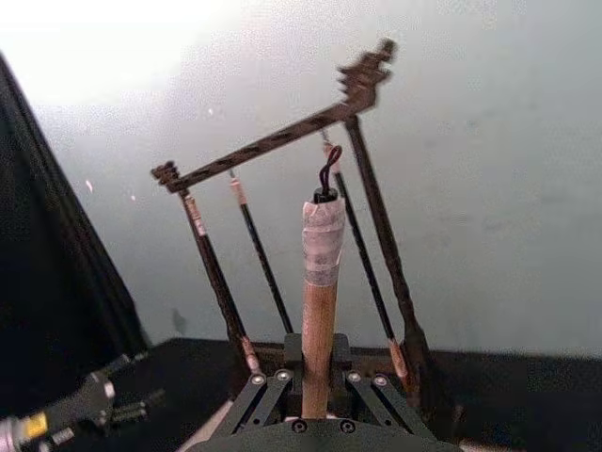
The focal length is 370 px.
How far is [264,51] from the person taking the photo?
52.6cm

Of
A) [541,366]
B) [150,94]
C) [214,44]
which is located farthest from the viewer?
[150,94]

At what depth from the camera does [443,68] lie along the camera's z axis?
0.401 m

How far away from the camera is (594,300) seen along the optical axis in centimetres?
39.3

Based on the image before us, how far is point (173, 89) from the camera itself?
0.661m

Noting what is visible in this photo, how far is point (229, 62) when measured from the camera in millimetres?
568

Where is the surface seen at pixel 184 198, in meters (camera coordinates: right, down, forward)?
(-0.138, -0.034, 0.449)

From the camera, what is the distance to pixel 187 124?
2.193 ft

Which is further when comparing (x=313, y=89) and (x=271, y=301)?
(x=271, y=301)

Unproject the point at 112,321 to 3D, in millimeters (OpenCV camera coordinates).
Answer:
(-514, 263, 1015)

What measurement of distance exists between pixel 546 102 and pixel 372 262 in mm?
283

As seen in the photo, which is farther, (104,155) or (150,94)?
(104,155)

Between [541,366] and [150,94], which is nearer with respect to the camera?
[541,366]

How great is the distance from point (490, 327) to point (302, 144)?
1.153 feet

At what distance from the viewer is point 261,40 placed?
52.5cm

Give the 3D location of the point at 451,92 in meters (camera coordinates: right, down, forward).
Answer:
(0.168, -0.146, 0.404)

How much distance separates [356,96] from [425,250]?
26.9 centimetres

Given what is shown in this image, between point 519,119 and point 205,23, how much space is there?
1.531 feet

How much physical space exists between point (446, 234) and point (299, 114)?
0.846 feet

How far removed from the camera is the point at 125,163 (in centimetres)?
83.1

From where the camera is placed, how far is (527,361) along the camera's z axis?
0.437 m

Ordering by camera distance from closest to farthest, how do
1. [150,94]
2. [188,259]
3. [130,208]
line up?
1. [150,94]
2. [188,259]
3. [130,208]

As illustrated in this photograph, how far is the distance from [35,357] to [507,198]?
41.88 inches
